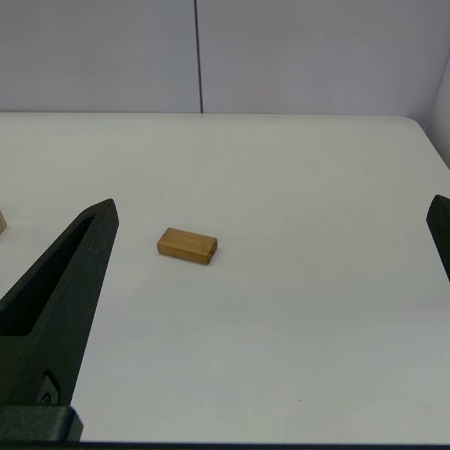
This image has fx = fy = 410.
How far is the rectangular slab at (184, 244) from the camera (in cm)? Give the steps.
Real span ≈ 5.9 cm
Opposite edges: (159, 239), (215, 252)
Apparent span = √((215 - 159)² + (252 - 239)²) = 57 px
Depth = focal length · real span / apparent span = 410 · 5.9 / 57 = 42.4 cm
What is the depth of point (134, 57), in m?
0.622
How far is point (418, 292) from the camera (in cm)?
37.1
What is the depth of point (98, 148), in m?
0.594
